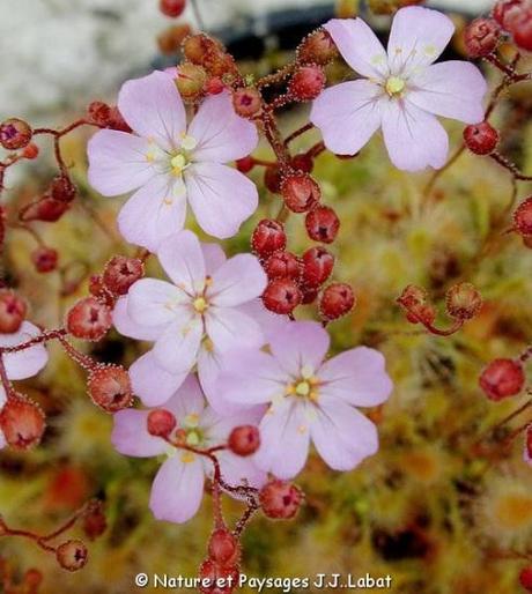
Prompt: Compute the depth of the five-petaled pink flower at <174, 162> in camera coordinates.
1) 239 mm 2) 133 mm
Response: 2)

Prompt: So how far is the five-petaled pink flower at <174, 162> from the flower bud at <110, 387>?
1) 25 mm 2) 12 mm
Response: 1)

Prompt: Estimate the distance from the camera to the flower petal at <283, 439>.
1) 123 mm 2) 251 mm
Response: 1)

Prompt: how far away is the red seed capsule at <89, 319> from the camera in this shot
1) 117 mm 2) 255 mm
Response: 1)

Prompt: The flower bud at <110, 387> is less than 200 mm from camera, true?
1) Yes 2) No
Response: 1)

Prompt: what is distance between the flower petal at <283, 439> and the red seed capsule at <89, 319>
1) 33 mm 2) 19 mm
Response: 2)

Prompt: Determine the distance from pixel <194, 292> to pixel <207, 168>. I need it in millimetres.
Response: 12 mm

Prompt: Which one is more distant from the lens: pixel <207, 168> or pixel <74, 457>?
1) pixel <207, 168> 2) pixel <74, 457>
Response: 2)

